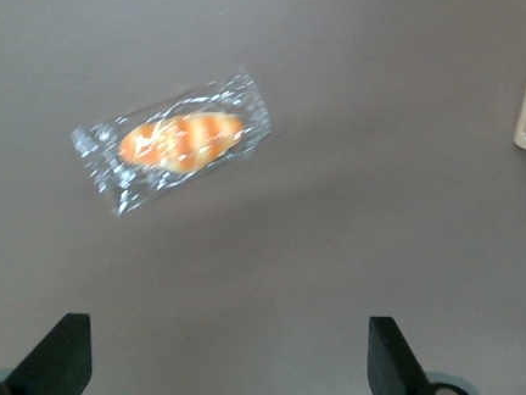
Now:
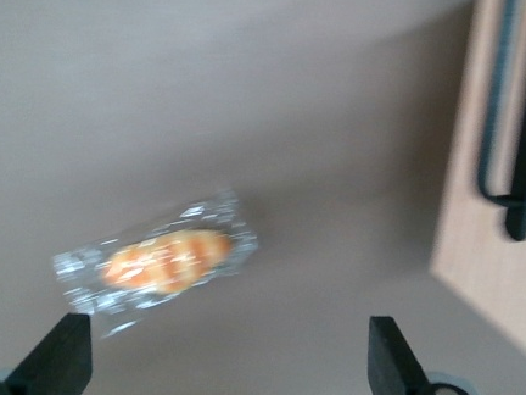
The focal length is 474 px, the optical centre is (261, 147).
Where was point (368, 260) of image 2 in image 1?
[382, 151]
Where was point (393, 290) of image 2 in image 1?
[406, 183]
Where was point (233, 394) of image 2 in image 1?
[244, 278]
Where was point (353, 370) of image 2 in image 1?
[363, 261]
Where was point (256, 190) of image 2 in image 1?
[271, 74]
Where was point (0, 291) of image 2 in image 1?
[19, 166]
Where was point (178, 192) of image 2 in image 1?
[193, 72]
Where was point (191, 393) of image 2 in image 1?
[203, 275]
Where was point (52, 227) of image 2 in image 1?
[69, 103]
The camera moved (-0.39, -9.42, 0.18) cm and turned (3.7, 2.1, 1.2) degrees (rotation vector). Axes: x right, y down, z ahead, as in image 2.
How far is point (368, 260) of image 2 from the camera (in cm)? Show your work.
In image 1: (382, 151)
Lens distortion: small
Corrected for the turn = (382, 151) rotated by (-3.7, -2.1, -1.2) degrees = (364, 179)
Disparity in y = 179 - 260 = -81 px
Pixels from centre = 179 - 147 = 32 px
Depth = (focal length * move down - pixels from centre * move ahead) / disparity = (474 * (-9.42) - 32 * 0.18) / (-81) = (-4465.08 - 5.76) / (-81) = -4470.84 / (-81) = 55.2 cm
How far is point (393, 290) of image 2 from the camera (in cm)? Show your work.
In image 1: (406, 183)
Lens distortion: small
Corrected for the turn = (406, 183) rotated by (-3.7, -2.1, -1.2) degrees = (389, 211)
Disparity in y = 211 - 290 = -79 px
Pixels from centre = 211 - 147 = 64 px
Depth = (focal length * move down - pixels from centre * move ahead) / disparity = (474 * (-9.42) - 64 * 0.18) / (-79) = (-4465.08 - 11.52) / (-79) = -4476.6 / (-79) = 56.7 cm
